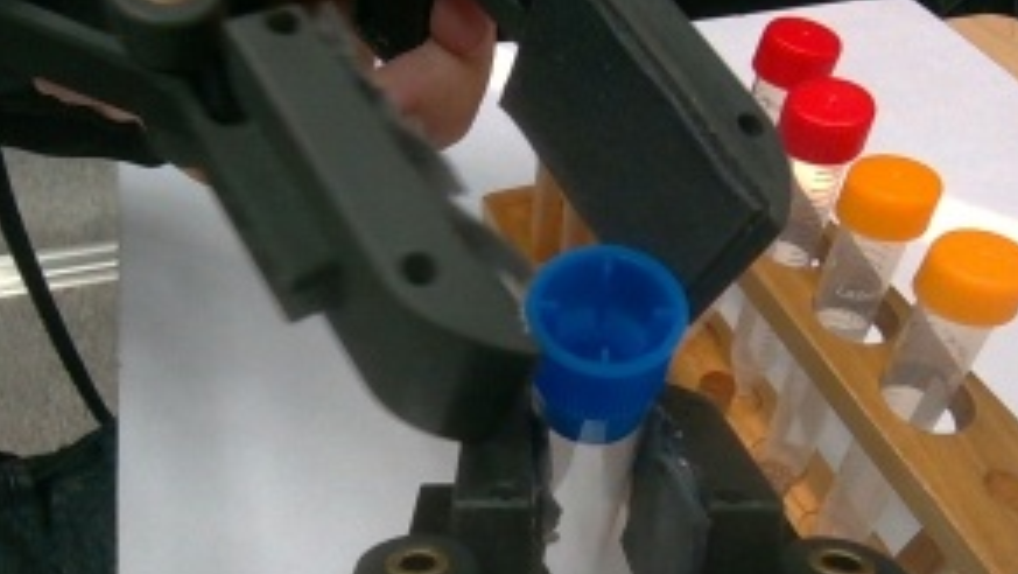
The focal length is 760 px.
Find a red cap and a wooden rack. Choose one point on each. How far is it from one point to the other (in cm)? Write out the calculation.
Red cap: pixel (827, 117), depth ~ 17.4 cm
Wooden rack: pixel (1012, 519), depth ~ 16.4 cm
Difference in the image plane ~ 9.8 cm
Depth difference = 17.4 - 16.4 = 1.0 cm
Total distance = sqrt(difference in the image plane**2 + depth difference**2) = sqrt(9.8**2 + 1.0**2) = 9.9 cm
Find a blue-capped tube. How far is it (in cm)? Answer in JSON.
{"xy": [606, 299], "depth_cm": 7.0}
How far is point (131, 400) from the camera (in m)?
0.284
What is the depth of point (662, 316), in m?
0.067
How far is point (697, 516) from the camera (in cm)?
7.5
